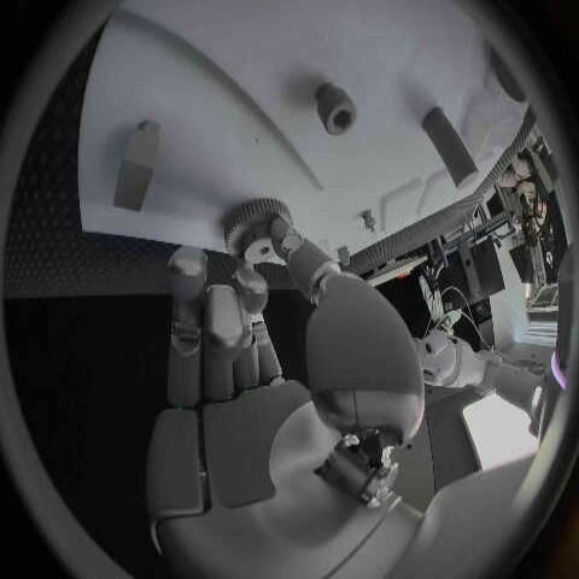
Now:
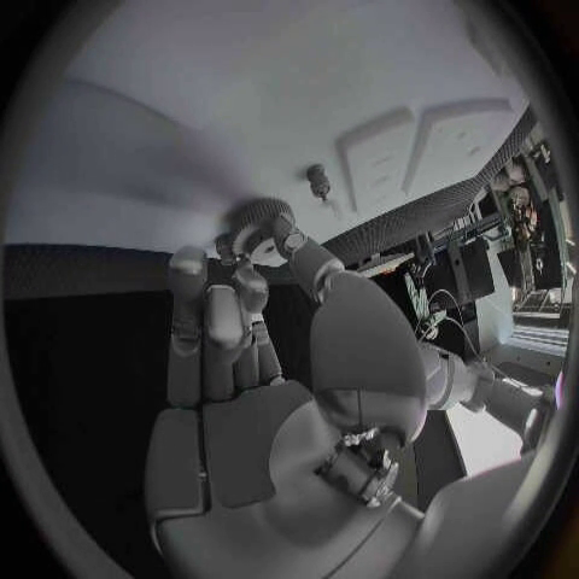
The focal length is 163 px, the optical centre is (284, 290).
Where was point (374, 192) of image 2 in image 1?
[396, 219]
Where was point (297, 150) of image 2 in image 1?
[361, 204]
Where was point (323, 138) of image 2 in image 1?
[375, 197]
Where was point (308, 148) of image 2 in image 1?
[366, 203]
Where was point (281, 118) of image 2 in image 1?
[360, 192]
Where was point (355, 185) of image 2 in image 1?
[386, 217]
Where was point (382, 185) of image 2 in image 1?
[402, 214]
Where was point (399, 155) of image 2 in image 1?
[414, 199]
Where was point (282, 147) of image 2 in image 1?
[355, 203]
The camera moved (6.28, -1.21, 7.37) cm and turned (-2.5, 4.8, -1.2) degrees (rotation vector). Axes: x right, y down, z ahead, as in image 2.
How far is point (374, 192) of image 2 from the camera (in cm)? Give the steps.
Match in image 1: (396, 219)
Lens distortion: too large to triangulate
Estimated depth ≈ 14.1 cm
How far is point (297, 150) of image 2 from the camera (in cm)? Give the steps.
Match in image 1: (361, 204)
Lens distortion: too large to triangulate
Estimated depth ≈ 8.4 cm
